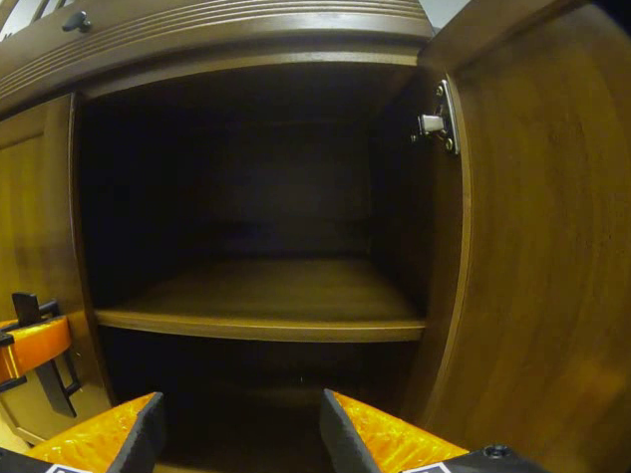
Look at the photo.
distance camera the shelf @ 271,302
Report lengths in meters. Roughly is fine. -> roughly 0.27m
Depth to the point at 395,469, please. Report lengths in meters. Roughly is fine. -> roughly 0.07m
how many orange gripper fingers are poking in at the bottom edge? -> two fingers
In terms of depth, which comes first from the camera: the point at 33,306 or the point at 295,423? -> the point at 33,306
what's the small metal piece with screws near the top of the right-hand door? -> it looks like a hinge for the cabinet door.
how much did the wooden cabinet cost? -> i can't tell the cabinet's price from a photo.
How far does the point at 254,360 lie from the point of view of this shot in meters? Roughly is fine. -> roughly 0.57m
